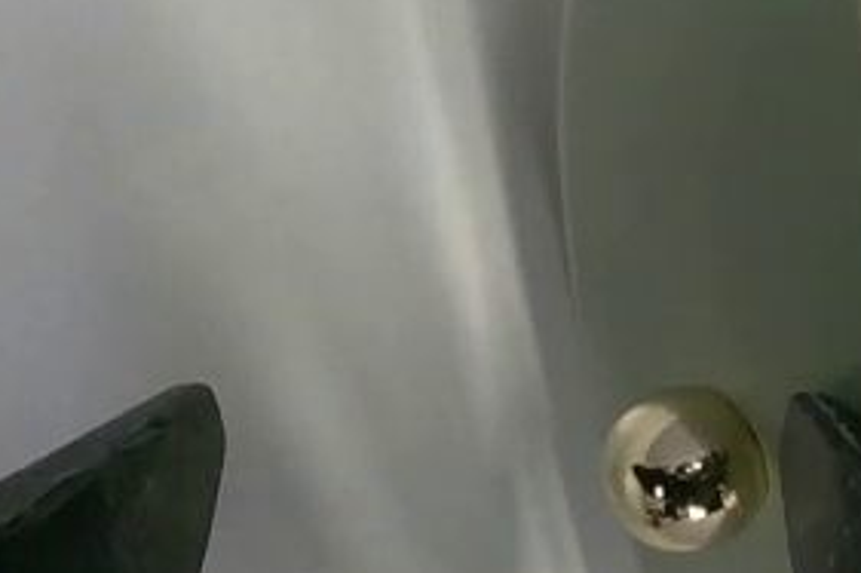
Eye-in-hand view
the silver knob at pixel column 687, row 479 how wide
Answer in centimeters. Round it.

2 cm

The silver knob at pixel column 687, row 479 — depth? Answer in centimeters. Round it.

The silver knob at pixel column 687, row 479 sits about 15 cm away.

